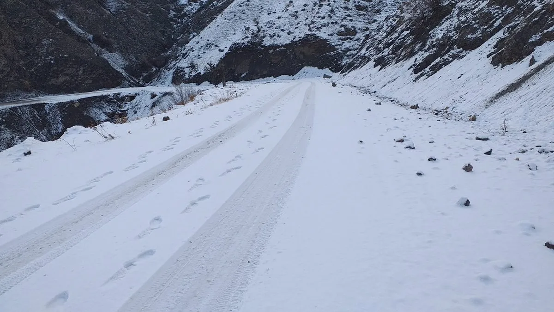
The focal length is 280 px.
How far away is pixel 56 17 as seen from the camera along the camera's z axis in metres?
52.2

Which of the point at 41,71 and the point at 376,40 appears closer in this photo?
the point at 376,40

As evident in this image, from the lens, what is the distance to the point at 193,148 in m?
6.43

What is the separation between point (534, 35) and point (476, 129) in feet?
17.4

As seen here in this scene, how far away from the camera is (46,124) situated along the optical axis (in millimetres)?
34438

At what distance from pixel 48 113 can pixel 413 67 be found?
41.1 meters

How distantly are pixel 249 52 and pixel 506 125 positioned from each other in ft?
168

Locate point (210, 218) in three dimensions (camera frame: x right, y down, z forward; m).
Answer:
(-0.82, 0.77, 3.47)

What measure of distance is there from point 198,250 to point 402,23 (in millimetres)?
30780

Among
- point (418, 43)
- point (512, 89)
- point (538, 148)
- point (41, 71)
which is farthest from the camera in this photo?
point (41, 71)

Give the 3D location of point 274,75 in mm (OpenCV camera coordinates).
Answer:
(-373, -14436, 50562)

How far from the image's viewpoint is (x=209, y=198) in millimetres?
4020

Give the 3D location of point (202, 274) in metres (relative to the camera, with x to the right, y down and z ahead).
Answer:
(-0.68, 1.09, 2.58)

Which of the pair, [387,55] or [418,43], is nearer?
[418,43]

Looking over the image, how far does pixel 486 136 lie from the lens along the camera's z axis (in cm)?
589

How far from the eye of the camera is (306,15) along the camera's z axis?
54500 millimetres

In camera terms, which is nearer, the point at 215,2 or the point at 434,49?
the point at 434,49

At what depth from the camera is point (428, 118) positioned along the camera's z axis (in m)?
8.55

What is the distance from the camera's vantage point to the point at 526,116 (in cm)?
636

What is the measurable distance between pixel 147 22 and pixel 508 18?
74454 millimetres

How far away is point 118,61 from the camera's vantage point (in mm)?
56000

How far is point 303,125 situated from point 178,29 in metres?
77.2

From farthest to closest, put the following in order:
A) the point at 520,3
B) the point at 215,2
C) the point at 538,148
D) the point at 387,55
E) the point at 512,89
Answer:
the point at 215,2 > the point at 387,55 > the point at 520,3 > the point at 512,89 > the point at 538,148
